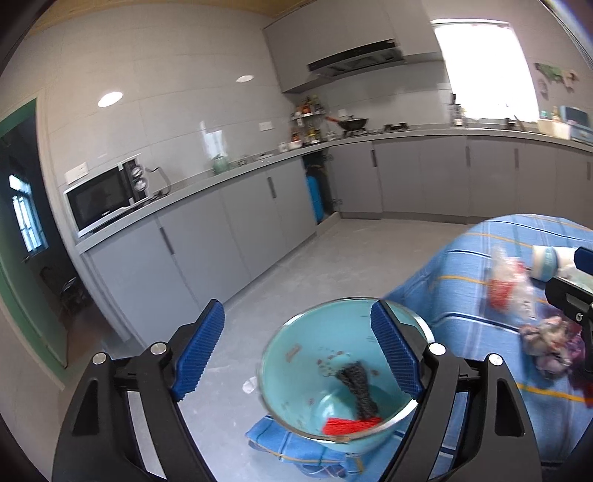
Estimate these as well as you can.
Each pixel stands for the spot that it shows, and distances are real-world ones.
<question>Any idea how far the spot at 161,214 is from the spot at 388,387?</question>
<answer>44.1 in</answer>
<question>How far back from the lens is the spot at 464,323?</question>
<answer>8.2 in</answer>
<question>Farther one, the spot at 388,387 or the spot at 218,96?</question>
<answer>The spot at 218,96</answer>
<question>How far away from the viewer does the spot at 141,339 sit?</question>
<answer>35.6 in</answer>
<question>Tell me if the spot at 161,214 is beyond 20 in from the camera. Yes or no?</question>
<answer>Yes</answer>
